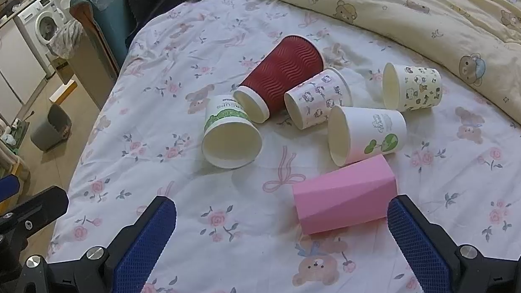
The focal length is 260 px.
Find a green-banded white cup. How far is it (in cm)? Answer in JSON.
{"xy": [230, 131], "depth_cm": 29.1}
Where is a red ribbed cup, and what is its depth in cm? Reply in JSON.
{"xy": [280, 74], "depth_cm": 35.6}
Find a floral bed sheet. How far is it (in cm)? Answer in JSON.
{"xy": [250, 286], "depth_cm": 21.6}
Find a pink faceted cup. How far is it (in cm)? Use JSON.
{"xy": [344, 196], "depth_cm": 22.4}
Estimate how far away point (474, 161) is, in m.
0.261
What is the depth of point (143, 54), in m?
0.540
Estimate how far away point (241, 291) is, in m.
0.213
